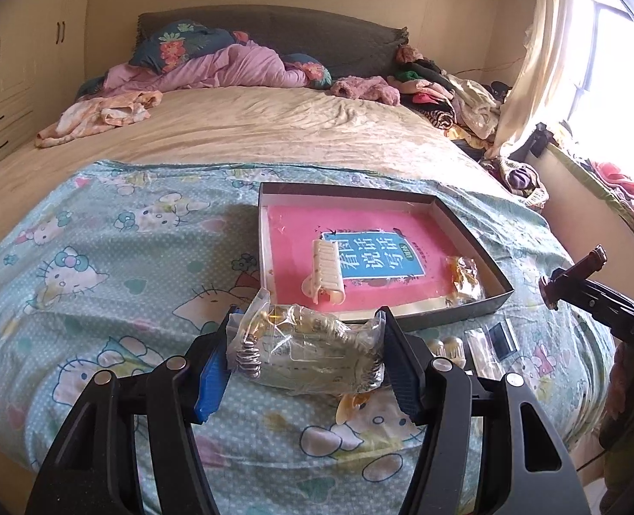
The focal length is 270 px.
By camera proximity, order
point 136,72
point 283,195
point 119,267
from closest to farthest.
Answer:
point 119,267, point 283,195, point 136,72

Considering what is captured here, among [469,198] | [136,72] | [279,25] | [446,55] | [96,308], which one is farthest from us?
[446,55]

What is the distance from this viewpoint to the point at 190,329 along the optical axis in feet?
0.69

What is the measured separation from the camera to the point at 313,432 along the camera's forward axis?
174mm

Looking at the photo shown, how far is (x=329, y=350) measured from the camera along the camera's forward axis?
0.10m

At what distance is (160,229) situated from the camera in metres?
0.29

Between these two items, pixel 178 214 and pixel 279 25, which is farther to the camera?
pixel 279 25

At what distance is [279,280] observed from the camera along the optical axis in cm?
27.7

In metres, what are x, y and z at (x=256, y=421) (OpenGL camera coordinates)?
(-0.045, -0.127, -0.172)

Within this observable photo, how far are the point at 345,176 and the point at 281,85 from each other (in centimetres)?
110.5

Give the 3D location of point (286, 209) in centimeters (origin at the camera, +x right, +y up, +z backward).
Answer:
(-4.3, 6.8, -37.3)

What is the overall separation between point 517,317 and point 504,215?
0.37m

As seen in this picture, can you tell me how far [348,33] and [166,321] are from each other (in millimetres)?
2161

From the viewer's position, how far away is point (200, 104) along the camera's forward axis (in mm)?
825

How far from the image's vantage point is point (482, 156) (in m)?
1.52

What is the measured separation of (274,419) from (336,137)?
67.6 centimetres

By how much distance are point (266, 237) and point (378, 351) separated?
250 millimetres

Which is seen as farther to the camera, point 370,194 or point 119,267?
point 370,194

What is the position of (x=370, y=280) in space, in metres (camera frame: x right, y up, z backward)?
(0.061, -0.027, -0.297)

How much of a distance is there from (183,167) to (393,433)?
1.639 ft

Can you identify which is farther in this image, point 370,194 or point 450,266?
point 370,194

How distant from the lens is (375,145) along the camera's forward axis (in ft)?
2.28

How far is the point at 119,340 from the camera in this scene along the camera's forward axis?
181 mm
